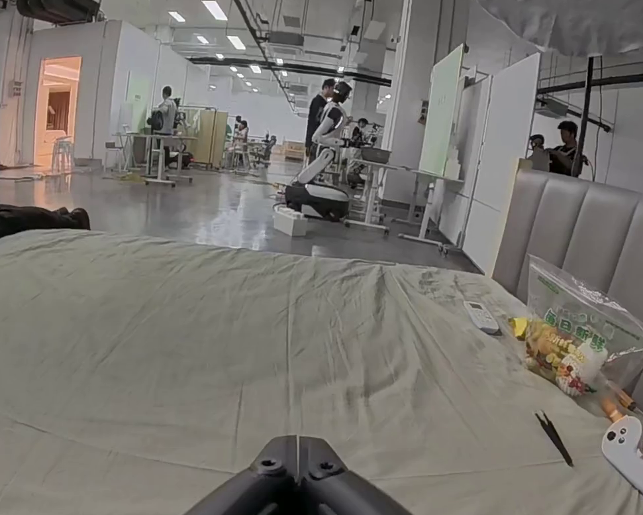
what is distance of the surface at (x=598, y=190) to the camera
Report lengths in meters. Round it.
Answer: About 0.68 m
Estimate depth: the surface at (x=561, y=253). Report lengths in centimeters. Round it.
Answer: About 77 cm
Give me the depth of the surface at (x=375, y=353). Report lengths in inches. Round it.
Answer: About 23 in
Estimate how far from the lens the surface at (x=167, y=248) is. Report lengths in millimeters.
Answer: About 937 mm
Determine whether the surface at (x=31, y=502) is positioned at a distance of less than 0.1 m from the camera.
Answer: No
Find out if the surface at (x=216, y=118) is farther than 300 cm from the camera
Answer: Yes
